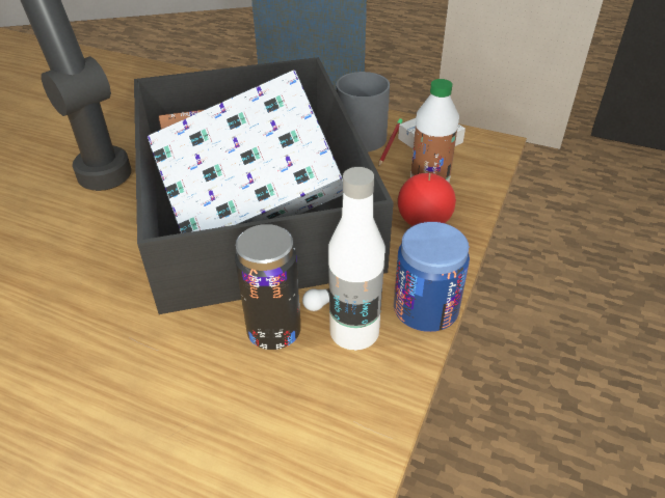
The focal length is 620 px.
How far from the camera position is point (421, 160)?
0.922m

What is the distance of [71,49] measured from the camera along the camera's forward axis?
0.836m

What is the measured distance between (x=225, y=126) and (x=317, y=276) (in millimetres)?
233

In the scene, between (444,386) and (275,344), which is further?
(444,386)

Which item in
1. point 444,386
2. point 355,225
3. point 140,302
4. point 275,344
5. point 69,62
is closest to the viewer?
point 355,225

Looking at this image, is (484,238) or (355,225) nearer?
(355,225)

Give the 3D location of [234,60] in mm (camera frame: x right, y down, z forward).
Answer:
(-432, -829, 2705)

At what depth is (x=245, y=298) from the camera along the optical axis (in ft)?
2.213

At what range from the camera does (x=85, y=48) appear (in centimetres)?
132.9

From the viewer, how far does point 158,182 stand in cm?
96.8

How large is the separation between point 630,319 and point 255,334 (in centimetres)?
124.5

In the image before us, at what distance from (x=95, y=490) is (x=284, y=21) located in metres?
2.064

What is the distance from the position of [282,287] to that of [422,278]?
156 millimetres

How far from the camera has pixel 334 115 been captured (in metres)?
0.956

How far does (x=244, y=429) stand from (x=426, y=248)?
0.911ft

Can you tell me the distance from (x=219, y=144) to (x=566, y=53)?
1534mm

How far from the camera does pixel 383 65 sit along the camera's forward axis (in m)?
2.658

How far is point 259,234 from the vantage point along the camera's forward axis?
656 millimetres

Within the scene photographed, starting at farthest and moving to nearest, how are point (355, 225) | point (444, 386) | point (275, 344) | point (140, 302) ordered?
point (444, 386), point (140, 302), point (275, 344), point (355, 225)

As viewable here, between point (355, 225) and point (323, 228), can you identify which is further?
point (323, 228)

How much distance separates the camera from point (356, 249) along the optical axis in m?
0.625

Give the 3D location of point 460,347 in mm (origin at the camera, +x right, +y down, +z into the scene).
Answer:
(321, 246, 1539)

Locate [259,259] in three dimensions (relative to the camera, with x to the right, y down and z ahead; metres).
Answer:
(-0.075, 0.011, 0.628)
